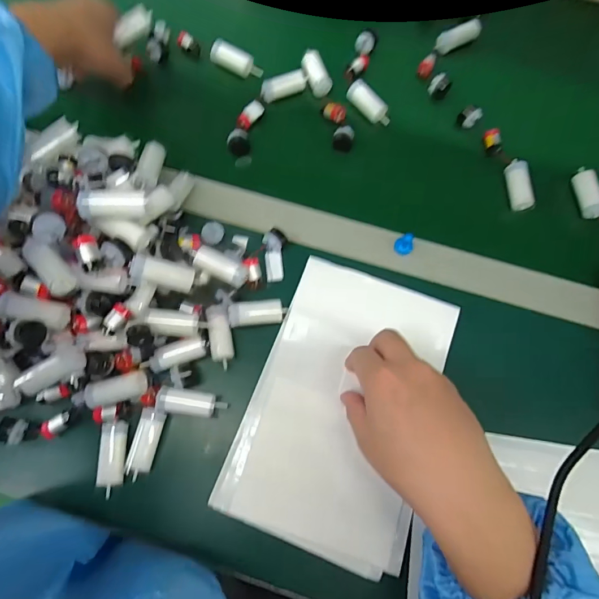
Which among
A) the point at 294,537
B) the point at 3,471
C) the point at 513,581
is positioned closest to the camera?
the point at 513,581

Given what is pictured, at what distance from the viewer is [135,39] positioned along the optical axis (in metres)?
0.448

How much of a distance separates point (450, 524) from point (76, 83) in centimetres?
56.2

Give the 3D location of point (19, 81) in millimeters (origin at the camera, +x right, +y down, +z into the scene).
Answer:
(-198, -154, 282)

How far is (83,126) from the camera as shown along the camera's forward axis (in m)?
0.493

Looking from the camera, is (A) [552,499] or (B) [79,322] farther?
(B) [79,322]

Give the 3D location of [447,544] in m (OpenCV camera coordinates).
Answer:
(0.087, 0.144, 0.234)

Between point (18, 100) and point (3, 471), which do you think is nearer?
point (18, 100)

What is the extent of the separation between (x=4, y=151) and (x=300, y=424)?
31.5 cm

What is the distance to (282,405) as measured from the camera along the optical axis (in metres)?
0.358

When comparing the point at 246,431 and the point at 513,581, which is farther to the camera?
the point at 246,431

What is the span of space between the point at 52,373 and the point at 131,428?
0.078 meters

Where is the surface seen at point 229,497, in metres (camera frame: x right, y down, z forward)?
(-0.059, 0.165, 0.332)

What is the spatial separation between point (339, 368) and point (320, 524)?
129 millimetres

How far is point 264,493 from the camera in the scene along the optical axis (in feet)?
1.104

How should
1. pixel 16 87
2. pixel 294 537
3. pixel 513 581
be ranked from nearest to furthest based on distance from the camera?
pixel 513 581 < pixel 16 87 < pixel 294 537

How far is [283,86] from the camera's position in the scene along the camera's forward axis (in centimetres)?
46.3

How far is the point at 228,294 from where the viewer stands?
37.2 centimetres

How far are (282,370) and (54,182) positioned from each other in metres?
0.256

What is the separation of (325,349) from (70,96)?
41.6 centimetres

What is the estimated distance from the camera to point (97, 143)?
0.370 metres

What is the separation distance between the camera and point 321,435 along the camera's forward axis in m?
0.352

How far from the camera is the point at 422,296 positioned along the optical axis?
1.236 ft
